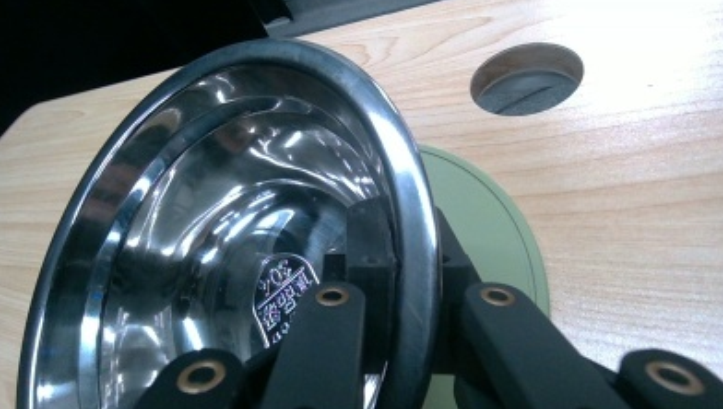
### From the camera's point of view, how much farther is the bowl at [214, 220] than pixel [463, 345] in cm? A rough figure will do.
9 cm

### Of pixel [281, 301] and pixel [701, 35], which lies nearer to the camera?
pixel [281, 301]

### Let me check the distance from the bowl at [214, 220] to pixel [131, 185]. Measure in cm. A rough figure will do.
3 cm

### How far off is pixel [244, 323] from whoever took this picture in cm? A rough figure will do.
14 cm

